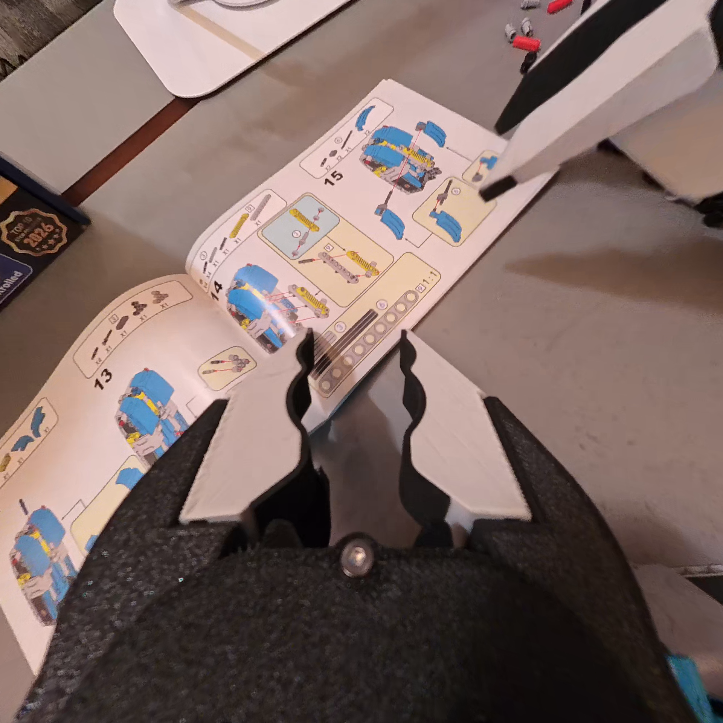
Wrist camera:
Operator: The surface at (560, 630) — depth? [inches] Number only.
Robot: 1.7
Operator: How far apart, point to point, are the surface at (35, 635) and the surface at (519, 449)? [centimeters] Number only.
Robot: 23.6
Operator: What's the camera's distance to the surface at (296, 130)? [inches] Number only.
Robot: 8.1
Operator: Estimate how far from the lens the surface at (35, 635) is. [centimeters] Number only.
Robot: 14.6
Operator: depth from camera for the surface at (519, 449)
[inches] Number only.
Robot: 3.0
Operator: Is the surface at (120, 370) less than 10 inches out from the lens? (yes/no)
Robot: Yes.
